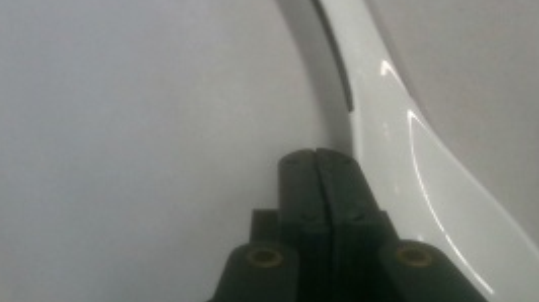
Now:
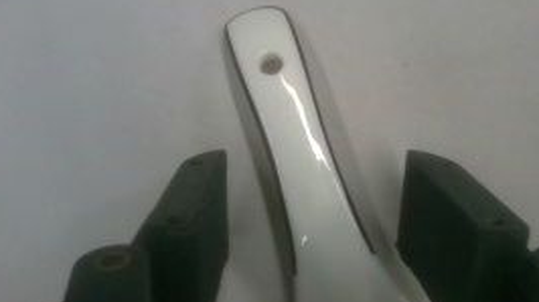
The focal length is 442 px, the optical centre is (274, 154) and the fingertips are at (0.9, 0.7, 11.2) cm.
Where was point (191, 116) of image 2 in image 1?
[218, 15]
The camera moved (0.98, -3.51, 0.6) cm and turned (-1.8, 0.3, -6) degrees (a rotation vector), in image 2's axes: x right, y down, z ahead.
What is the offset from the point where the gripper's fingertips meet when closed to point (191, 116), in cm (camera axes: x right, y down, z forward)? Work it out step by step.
Same point in image 1: (218, 15)
Lens distortion: small
Without the rotation = (218, 15) rotated by (1.8, -0.3, 6) degrees = (231, -6)
Disparity in y = -6 − 116 = -122 px
Pixels from centre = -6 − 154 = -160 px
Depth = (focal length × move down − pixels from centre × move ahead) / disparity = (442 × (-3.51) − (-160) × 0.6) / (-122) = (-1551.42 − (-96)) / (-122) = -1455.42 / (-122) = 11.9 cm
Right of the camera = (x − centre x) × depth / focal length = (191 − 274) × 11.9 / 442 = -2.2 cm
Down from the camera = (y − centre y) × depth / focal length = (116 − 154) × 11.9 / 442 = -1.0 cm
Offset = (right, down, depth) − fingertips = (-2.2, -1.0, 11.9) − (0.9, 0.7, 11.2) = (-3.1, -1.7, 0.7) cm
Between the fingers? maybe
